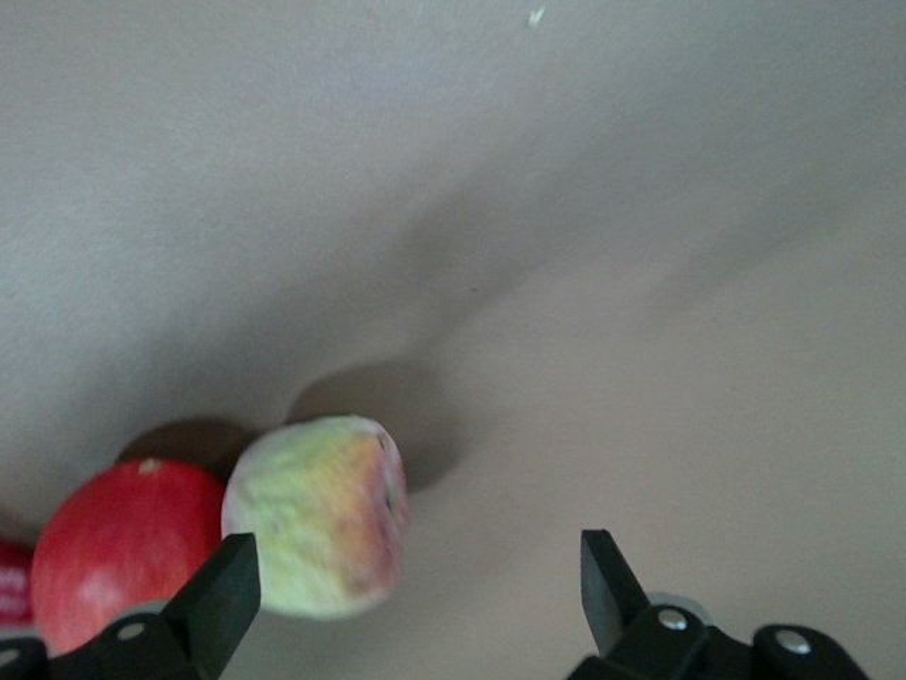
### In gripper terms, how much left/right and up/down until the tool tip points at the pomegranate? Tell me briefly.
Roughly 108mm left and 14mm down.

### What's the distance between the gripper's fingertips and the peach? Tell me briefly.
About 51mm from the peach.

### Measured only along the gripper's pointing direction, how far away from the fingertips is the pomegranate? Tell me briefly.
The pomegranate is 25mm ahead.

